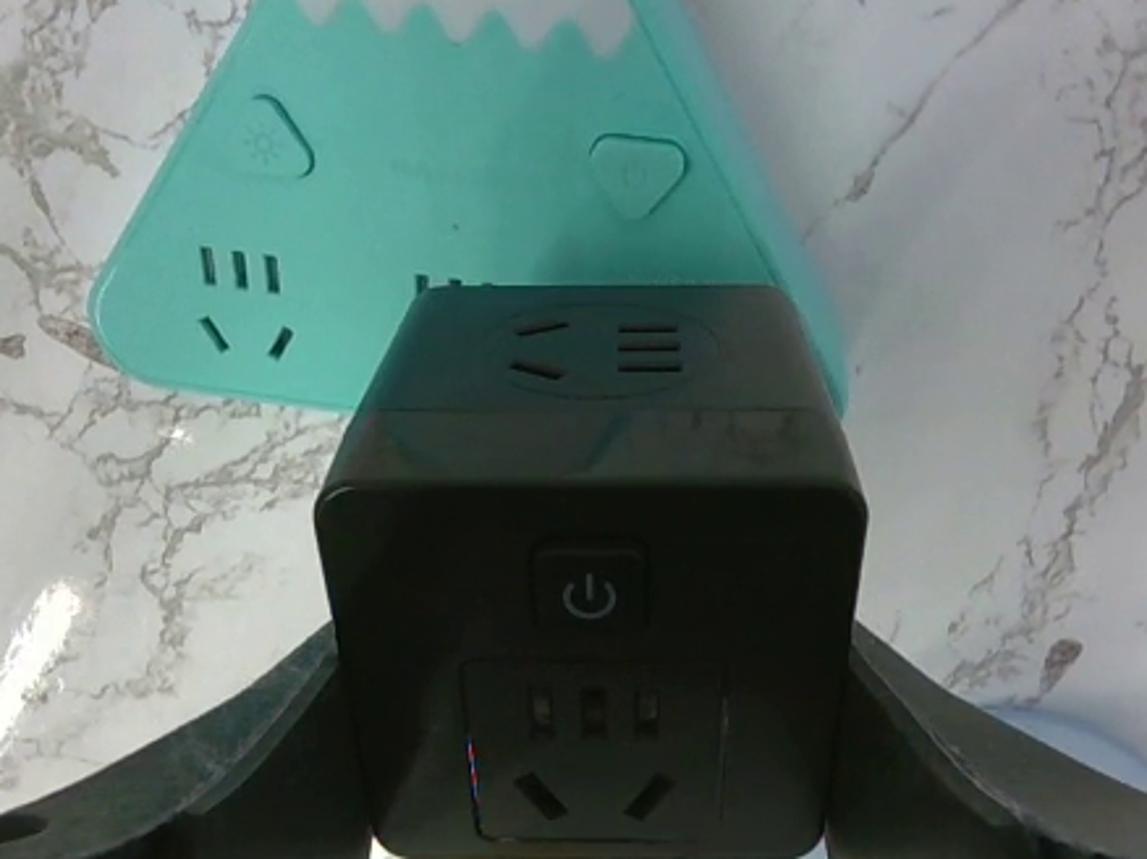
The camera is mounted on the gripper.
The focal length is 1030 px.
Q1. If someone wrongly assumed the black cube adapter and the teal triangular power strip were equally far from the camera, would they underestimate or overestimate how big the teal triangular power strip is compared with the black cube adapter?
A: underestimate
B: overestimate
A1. A

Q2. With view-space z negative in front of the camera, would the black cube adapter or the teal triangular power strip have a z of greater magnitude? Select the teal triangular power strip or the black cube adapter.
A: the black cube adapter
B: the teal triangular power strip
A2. B

